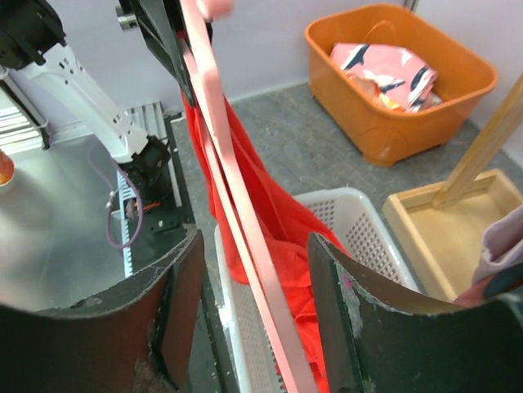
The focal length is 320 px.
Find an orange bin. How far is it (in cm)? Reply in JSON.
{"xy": [387, 135], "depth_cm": 61.8}
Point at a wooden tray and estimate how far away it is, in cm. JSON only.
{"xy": [440, 239], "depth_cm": 59.6}
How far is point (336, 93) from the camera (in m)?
0.703
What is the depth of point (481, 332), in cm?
3.8
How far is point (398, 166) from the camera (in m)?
0.707
